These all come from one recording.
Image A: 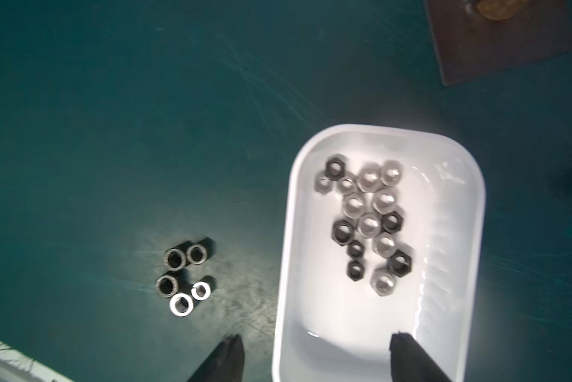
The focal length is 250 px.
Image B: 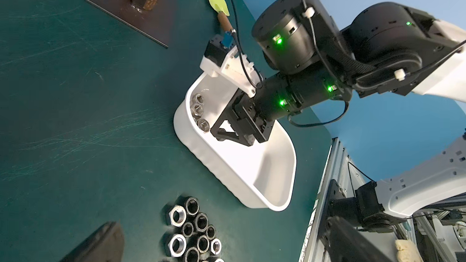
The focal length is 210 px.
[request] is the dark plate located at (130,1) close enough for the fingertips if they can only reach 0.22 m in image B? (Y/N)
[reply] N
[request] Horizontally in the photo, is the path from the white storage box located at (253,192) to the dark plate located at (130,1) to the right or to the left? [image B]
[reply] left
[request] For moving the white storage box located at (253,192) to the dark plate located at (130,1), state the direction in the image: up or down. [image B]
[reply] up
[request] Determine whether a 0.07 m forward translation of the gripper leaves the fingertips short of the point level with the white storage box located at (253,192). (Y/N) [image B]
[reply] Y
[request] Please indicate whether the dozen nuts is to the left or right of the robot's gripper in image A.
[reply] right
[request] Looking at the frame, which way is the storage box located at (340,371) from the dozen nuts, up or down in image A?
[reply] down
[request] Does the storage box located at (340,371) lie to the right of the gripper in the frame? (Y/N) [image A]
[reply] Y
